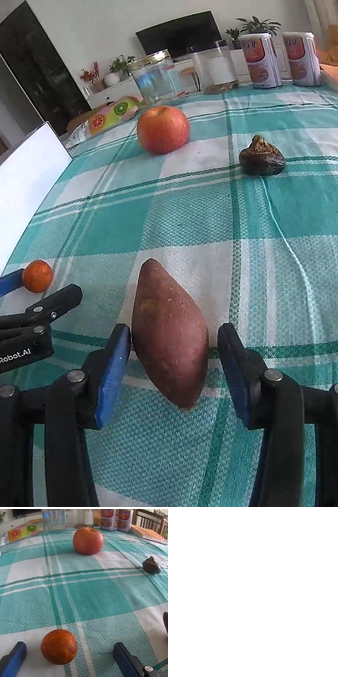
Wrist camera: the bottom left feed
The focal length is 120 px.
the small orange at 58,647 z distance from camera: 8.4 centimeters
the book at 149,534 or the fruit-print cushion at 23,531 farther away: the book
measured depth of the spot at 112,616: 14.1 centimeters
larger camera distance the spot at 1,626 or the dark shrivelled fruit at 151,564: the dark shrivelled fruit at 151,564
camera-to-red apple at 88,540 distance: 22.9 centimeters
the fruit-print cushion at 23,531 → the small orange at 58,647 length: 40.9 centimeters
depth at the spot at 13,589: 16.6 centimeters
